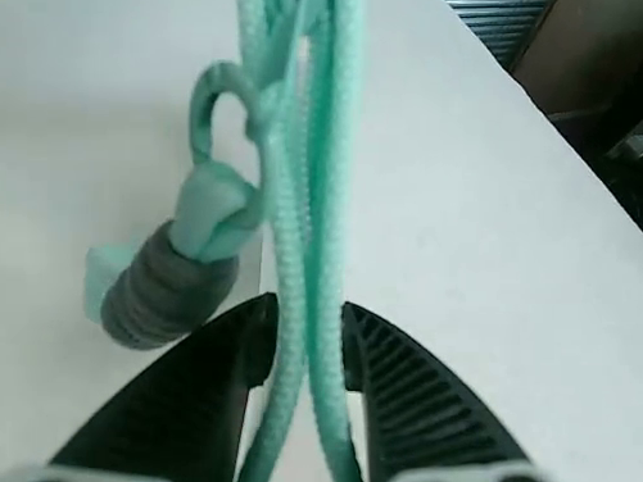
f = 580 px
How much distance separates the camera from the surface at [480, 412]?
The depth is 98 mm.

Work out how far the surface at [173, 417] is from the camera's viewpoint.
Roughly 98 mm.

How far from the camera would you say the surface at [415, 226] is?
I'd say 341 mm.

I want to know how far the surface at [193, 437] is from the camera.
The camera is 92 mm from the surface at [193, 437].

How distant is the surface at [145, 149] from the surface at [193, 437]?
They're about 236 mm apart.

Which would the camera see as farther away: the surface at [145, 149] or the surface at [28, 373]?
The surface at [145, 149], it's more distant.

What is the Euclidean distance between the surface at [28, 373] and the surface at [102, 5]?
About 225 mm apart.

Find the distance between the surface at [102, 5] and the camera.
About 344 mm from the camera.

